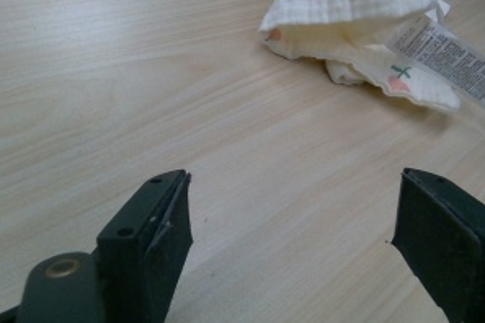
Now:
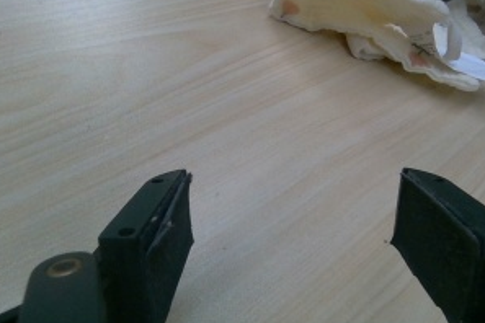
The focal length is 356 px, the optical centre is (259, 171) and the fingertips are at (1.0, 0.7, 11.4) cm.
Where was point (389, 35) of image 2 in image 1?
[367, 59]
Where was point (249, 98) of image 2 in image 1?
[238, 123]
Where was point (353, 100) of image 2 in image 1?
[337, 125]
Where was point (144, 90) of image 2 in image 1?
[135, 114]
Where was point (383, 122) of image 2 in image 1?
[368, 148]
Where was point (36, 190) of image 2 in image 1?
[24, 216]
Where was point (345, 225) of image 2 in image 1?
[334, 250]
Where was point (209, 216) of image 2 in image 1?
[200, 240]
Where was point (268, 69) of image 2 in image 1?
[258, 93]
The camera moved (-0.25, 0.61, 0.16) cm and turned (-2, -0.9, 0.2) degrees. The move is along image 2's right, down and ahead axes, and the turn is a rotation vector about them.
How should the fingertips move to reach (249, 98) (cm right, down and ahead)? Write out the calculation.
In image 1: (238, 123)
Lens distortion: small
Corrected for the turn = (238, 123) rotated by (2, 0.9, -0.2) degrees = (243, 110)
Disparity in y = 110 - 98 = 12 px
Pixels from centre = 110 - 171 = -61 px
Depth = (focal length * move down - pixels from centre * move ahead) / disparity = (356 * 0.61 - (-61) * 0.16) / 12 = (217.16 - (-9.76)) / 12 = 226.92 / 12 = 18.9 cm
Right of the camera = (x - centre x) * depth / focal length = (249 - 259) * 18.9 / 356 = -0.5 cm
Down from the camera = (y - centre y) * depth / focal length = (98 - 171) * 18.9 / 356 = -3.9 cm
From the fingertips = (right, down, depth) - fingertips = (-0.5, -3.9, 18.9) - (1.0, 0.7, 11.4) = (-1.5, -4.6, 7.5) cm
Between the fingers? no
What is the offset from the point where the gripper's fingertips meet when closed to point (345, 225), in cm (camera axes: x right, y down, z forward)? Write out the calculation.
In image 1: (334, 250)
Lens distortion: small
Corrected for the turn = (334, 250) rotated by (2, 0.9, -0.2) degrees = (340, 237)
Disparity in y = 237 - 225 = 12 px
Pixels from centre = 237 - 171 = 66 px
Depth = (focal length * move down - pixels from centre * move ahead) / disparity = (356 * 0.61 - 66 * 0.16) / 12 = (217.16 - 10.56) / 12 = 206.6 / 12 = 17.2 cm
Right of the camera = (x - centre x) * depth / focal length = (345 - 259) * 17.2 / 356 = 4.2 cm
Down from the camera = (y - centre y) * depth / focal length = (225 - 171) * 17.2 / 356 = 2.6 cm
From the fingertips = (right, down, depth) - fingertips = (4.2, 2.6, 17.2) - (1.0, 0.7, 11.4) = (3.2, 1.9, 5.8) cm
Between the fingers? no
